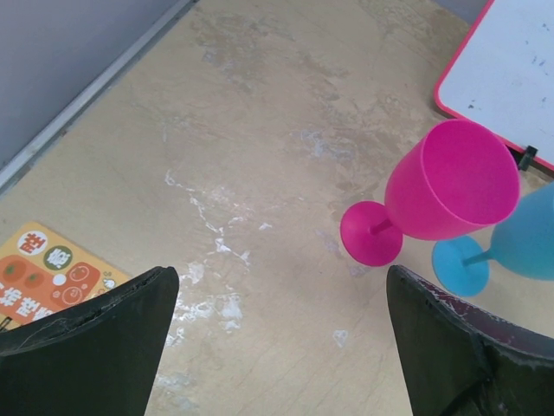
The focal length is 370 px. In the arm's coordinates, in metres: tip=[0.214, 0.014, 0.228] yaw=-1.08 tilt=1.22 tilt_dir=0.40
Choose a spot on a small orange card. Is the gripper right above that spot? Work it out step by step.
Small orange card: pixel (41, 275)
Spot straight below the gripper: (233, 322)
Gap right in the picture ≈ -0.165 m
Gap up in the picture ≈ 0.034 m
Picture right, in the arm's axes = (cos(yaw), sin(yaw)) = (cos(-1.08), sin(-1.08)) = (0.471, -0.882)
Picture up, in the arm's axes = (-sin(yaw), cos(yaw)) = (0.882, 0.471)
Move = gap right · picture right + gap up · picture up = -0.165 · (0.471, -0.882) + 0.034 · (0.882, 0.471) = (-0.048, 0.162) m
Target = tip + move = (0.214, 0.014) + (-0.048, 0.162) = (0.166, 0.176) m
Length of the move = √((-0.048)² + 0.162²) = 0.169 m
Lined up (within 0.02 m)? 0.169 ≥ 0.02, so no
